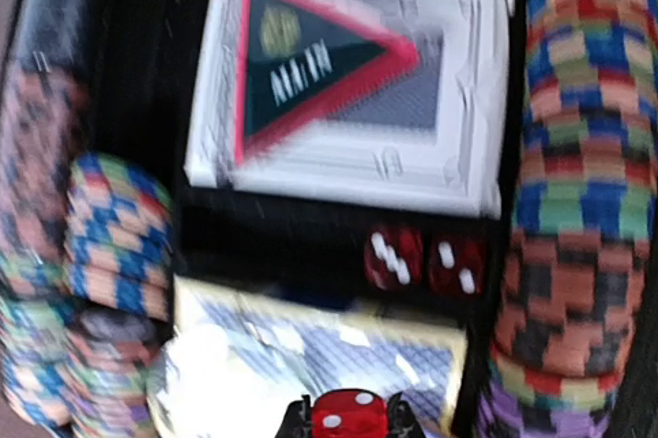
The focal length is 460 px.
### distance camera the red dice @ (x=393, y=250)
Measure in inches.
Approximately 5.2in

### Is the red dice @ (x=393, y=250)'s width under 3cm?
Yes

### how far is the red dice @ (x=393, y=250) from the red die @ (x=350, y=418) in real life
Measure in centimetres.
Approximately 5.8cm

